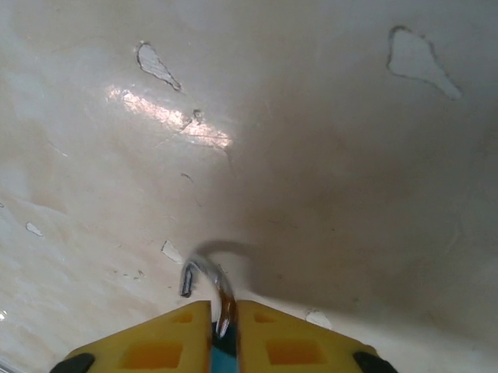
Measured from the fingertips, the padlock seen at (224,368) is 0.015 m away.
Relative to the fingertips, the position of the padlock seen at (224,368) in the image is lower.
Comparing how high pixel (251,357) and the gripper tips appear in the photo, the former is lower.
